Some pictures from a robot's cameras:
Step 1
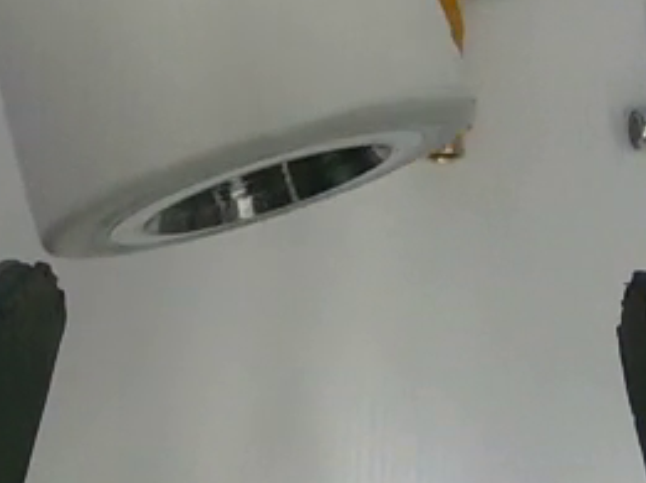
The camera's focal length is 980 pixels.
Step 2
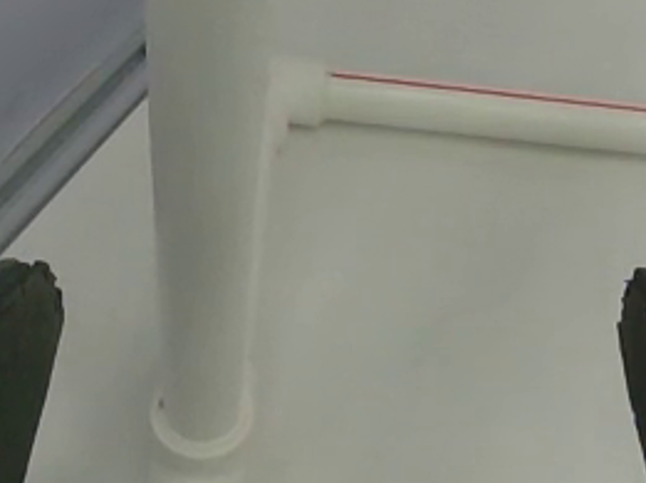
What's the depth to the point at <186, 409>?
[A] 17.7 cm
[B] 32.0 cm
[B]
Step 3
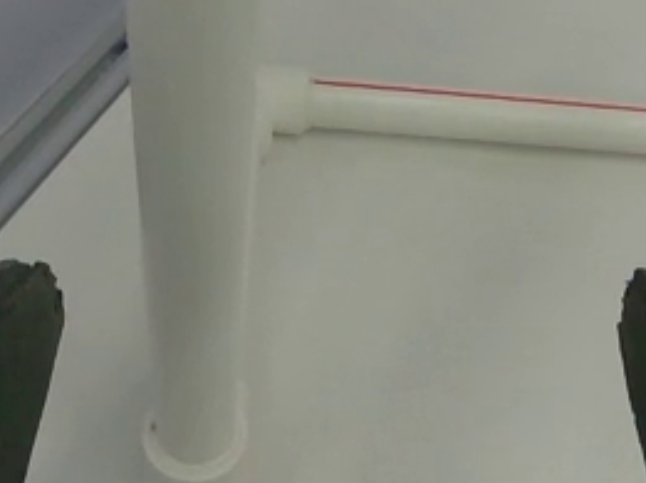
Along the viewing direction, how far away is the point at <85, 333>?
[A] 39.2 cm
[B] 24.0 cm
[A]
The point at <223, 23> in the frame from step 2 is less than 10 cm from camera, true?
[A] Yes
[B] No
[B]
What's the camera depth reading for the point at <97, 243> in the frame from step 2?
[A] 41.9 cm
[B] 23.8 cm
[A]
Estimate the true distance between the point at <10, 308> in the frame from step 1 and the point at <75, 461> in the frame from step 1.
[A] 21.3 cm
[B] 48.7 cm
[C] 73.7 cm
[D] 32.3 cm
[D]
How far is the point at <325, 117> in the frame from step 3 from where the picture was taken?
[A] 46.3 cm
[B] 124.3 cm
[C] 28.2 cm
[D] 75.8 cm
[A]
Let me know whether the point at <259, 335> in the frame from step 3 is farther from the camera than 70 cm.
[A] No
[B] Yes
[A]
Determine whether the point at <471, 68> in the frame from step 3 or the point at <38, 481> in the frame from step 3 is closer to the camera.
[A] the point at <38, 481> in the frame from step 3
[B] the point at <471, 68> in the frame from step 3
[A]
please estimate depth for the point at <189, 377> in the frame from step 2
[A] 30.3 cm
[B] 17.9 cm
[A]
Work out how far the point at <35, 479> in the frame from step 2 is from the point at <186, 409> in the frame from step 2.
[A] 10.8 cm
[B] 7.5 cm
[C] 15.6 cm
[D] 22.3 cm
[B]
